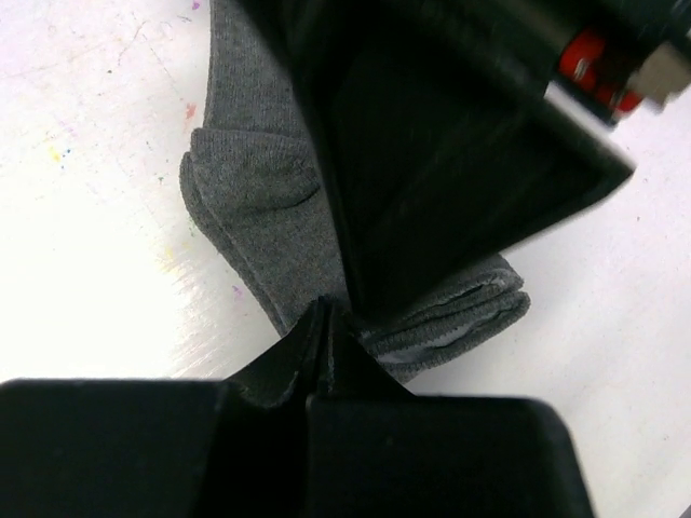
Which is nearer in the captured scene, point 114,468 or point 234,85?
point 114,468

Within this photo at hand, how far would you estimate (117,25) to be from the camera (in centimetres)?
15.1

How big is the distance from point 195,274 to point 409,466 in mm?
132

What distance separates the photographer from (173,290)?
14.6cm

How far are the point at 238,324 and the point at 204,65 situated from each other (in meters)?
0.097

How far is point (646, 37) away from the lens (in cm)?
6.5

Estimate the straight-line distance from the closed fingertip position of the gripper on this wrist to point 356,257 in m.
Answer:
0.041

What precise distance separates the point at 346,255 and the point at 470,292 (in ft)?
0.207

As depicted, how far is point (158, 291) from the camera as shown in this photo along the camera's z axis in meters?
0.145

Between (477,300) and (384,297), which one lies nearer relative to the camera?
(384,297)

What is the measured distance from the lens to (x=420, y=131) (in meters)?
0.090

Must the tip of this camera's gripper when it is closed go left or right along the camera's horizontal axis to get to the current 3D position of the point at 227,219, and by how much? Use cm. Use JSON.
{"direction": "left", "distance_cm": 3.3}

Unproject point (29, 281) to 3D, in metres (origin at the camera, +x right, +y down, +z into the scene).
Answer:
(-0.103, 0.006, 0.138)

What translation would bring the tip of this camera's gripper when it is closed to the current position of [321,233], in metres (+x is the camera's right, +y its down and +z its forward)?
(-0.002, -0.028, 0.003)

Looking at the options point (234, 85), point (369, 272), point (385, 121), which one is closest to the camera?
point (385, 121)

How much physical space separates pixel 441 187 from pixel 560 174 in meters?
0.025

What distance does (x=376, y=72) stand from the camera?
84mm

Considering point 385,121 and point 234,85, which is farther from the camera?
point 234,85

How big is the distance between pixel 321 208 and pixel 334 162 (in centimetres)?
5.8

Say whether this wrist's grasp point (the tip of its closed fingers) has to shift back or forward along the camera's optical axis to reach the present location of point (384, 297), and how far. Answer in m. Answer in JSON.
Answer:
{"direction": "back", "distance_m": 0.029}

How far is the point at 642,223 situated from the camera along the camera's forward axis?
0.189 metres

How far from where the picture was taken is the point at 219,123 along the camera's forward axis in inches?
5.75

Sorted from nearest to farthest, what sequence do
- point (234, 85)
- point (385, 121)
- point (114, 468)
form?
point (114, 468)
point (385, 121)
point (234, 85)

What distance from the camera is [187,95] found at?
15.4 cm

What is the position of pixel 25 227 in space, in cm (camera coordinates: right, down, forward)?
(-10.6, -1.2, 13.9)

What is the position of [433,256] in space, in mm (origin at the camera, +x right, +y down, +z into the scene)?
(23, -1, 108)
